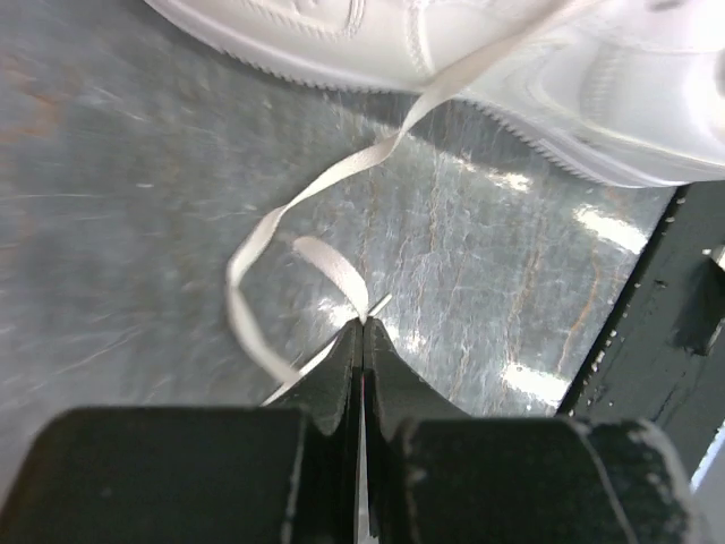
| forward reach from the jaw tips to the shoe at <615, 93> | 46 millimeters. |
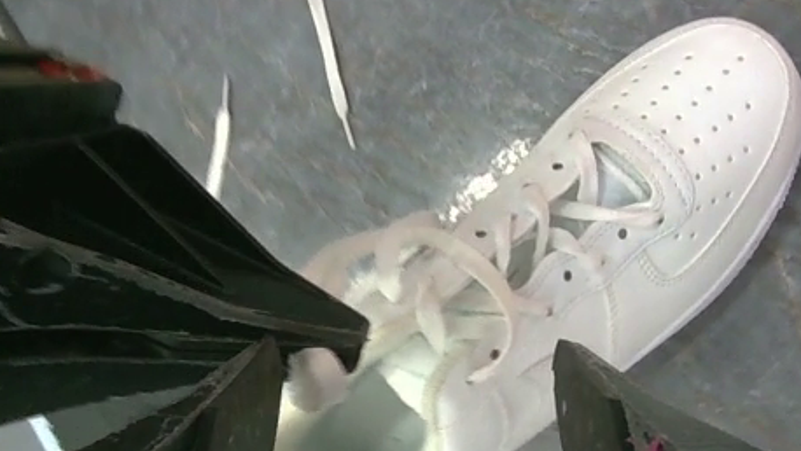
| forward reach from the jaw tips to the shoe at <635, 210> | 91 millimeters. |
